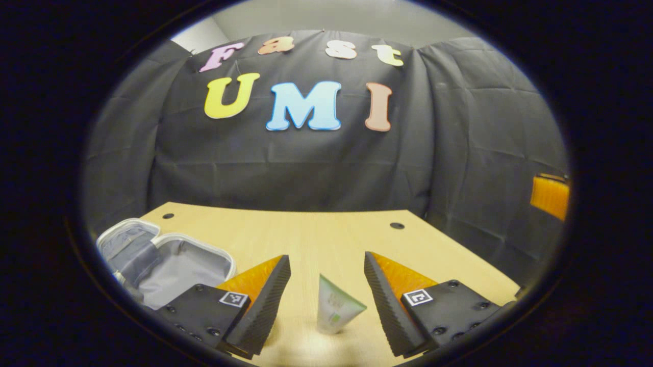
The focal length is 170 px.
As far as I can tell, the surface at [410, 118] is 85.8 centimetres from the camera.
Straight-line distance, the wooden table @ [317, 230] to the surface at [461, 149]: 93.3 centimetres.
The wooden table @ [317, 230] lies at roughly 54.0 centimetres from the camera.
Ranking the surface at [457, 155] and the surface at [237, 288] by depth, the farther comes out as the surface at [457, 155].
The depth of the surface at [281, 235] is 48.9 centimetres.
Measured from the camera, the surface at [430, 109] is 83.7 centimetres away.
Between the surface at [430, 115] and the surface at [461, 149], the one that comes first in depth is the surface at [461, 149].
A straight line from the surface at [410, 118] to the surface at [237, 288] would be 114.6 centimetres long.
